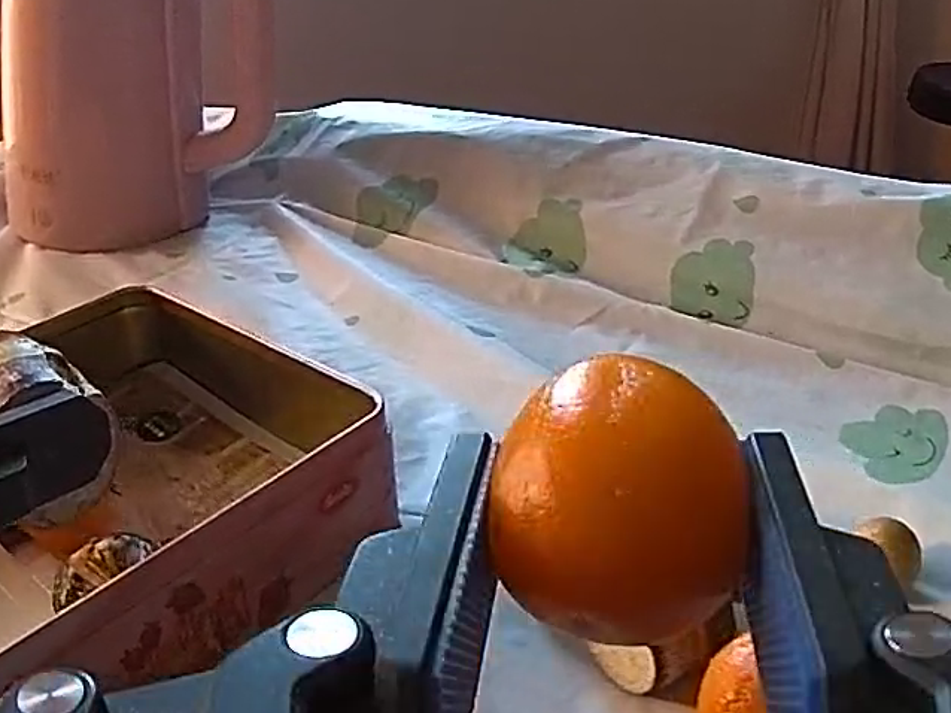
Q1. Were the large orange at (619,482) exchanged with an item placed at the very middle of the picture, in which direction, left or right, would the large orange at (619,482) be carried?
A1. left

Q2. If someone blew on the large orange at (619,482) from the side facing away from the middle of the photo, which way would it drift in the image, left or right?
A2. left

